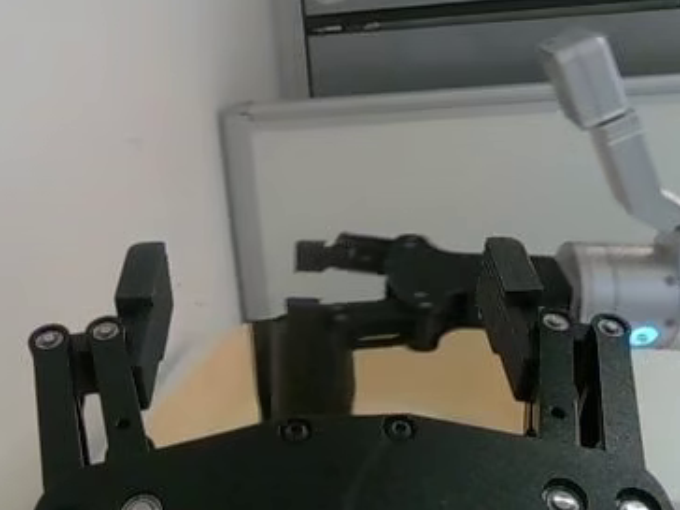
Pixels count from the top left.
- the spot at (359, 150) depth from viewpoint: 91.5 cm
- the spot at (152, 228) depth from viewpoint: 73.5 cm
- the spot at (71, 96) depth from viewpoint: 57.2 cm
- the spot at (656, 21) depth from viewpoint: 117.0 cm
